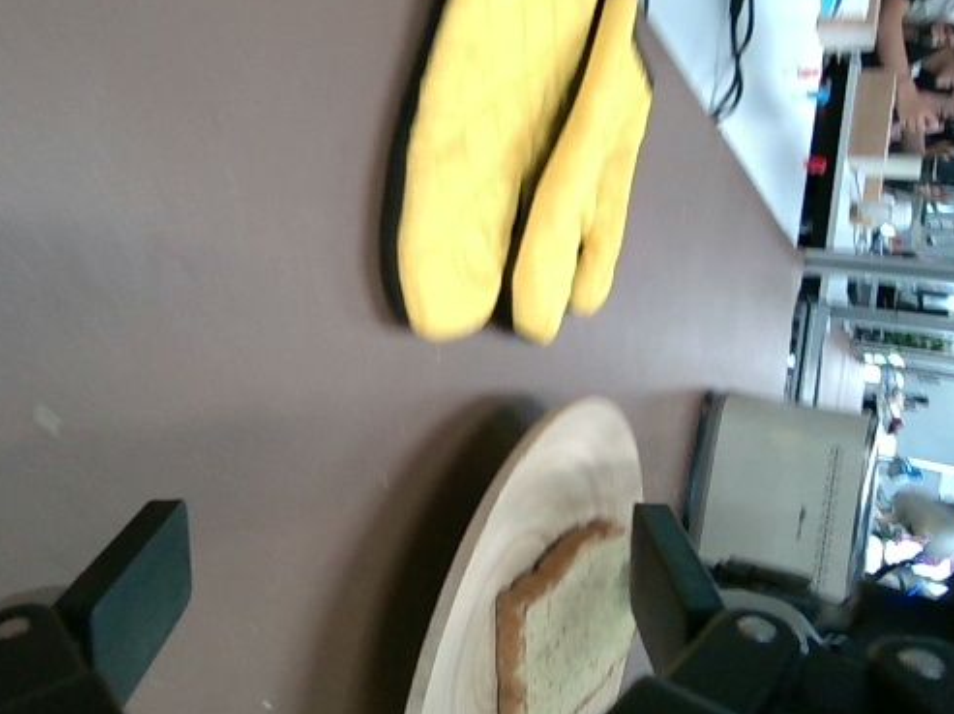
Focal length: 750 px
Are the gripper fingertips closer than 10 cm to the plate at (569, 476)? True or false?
false
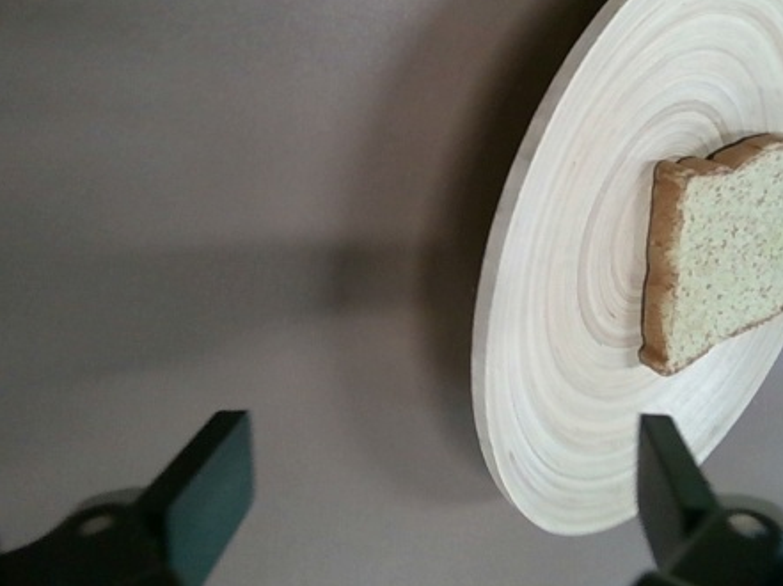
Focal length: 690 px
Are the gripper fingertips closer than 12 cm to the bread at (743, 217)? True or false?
false
